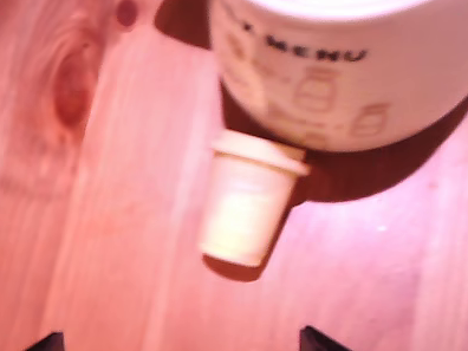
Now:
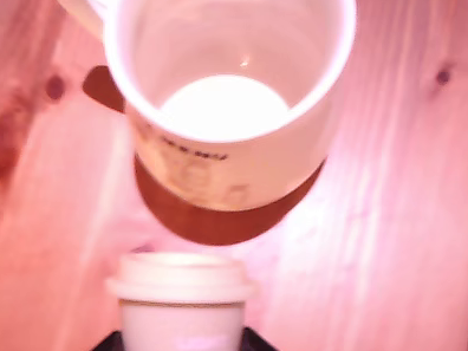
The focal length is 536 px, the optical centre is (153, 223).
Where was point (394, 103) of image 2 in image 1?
out of view
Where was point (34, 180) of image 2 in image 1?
[112, 123]
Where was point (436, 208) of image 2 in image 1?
out of view
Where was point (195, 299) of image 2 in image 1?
moved
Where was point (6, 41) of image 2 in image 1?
out of view
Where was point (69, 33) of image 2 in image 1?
out of view
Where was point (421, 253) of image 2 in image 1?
out of view
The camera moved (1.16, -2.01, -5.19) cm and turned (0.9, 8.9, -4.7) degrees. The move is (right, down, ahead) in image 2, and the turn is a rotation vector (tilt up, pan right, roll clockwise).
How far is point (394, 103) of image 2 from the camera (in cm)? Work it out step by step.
Match in image 1: out of view, so can't triangulate
Depth by eye ~ 26.8 cm
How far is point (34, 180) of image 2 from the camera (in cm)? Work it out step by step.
Match in image 1: (112, 123)
Lens distortion: small
Corrected for the turn = (112, 123) rotated by (-0.9, -8.9, 4.7) degrees = (35, 123)
Shift in y = 123 - 180 = -57 px
Pixels from centre = 123 - 223 = -100 px
Depth = (focal length * move down - pixels from centre * move ahead) / shift = (536 * (-2.01) - (-100) * (-5.19)) / (-57) = (-1077.36 - 519) / (-57) = -1596.36 / (-57) = 28.0 cm
